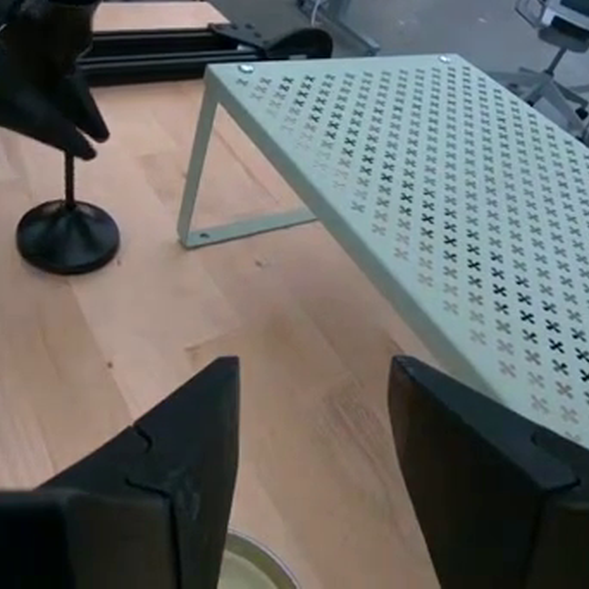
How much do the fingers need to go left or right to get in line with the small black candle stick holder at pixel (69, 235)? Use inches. Left by 5.3 inches.
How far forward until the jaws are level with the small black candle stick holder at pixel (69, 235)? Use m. 0.259 meters.
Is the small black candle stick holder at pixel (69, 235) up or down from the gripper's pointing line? Down.
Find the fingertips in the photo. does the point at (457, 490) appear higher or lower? Lower.
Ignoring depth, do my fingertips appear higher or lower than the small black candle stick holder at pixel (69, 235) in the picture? Lower.
